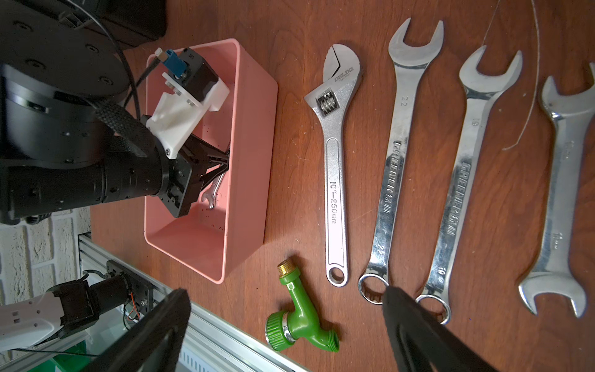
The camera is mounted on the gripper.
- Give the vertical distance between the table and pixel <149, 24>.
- 2.5 centimetres
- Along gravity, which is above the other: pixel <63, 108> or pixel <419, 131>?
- pixel <63, 108>
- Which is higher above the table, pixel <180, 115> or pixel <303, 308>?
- pixel <180, 115>
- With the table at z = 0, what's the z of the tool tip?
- 15.1 centimetres
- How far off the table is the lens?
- 23.0 centimetres
